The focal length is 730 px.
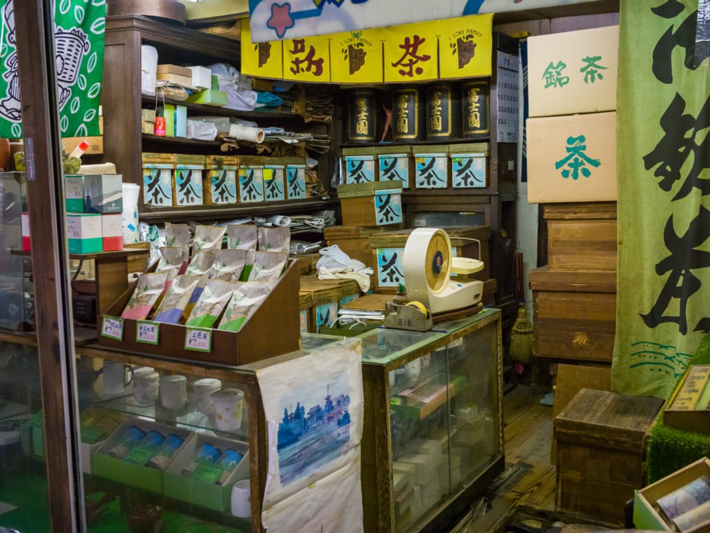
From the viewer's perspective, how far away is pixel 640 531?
3.99 ft

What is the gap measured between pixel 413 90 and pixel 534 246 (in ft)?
5.80

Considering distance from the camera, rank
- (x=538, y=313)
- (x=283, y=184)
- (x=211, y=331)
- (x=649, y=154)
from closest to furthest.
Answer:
(x=211, y=331)
(x=649, y=154)
(x=538, y=313)
(x=283, y=184)

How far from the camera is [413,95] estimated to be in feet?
20.9

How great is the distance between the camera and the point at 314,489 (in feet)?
8.33

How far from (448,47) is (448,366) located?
3.12 m

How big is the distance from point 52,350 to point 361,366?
46.4 inches

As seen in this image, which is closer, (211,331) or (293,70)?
(211,331)

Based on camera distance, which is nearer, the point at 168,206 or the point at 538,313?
the point at 538,313

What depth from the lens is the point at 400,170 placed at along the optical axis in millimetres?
6374

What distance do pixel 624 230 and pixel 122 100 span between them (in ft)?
10.5

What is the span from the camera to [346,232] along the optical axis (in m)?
5.71

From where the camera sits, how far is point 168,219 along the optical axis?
5125 millimetres

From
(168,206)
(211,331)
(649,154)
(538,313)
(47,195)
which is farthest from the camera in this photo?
(168,206)

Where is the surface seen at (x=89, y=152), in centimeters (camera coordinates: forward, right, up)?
(480, -175, 75)

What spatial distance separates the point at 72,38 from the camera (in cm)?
272

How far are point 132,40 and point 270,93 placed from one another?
143 centimetres

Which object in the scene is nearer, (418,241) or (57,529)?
(57,529)

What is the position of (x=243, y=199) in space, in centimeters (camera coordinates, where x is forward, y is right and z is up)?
(569, -87, 52)

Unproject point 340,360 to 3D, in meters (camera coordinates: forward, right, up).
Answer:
(2.63, -0.05, -0.34)

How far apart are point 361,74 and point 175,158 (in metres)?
1.72

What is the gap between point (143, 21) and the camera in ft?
15.6

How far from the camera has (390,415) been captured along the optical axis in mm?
2953
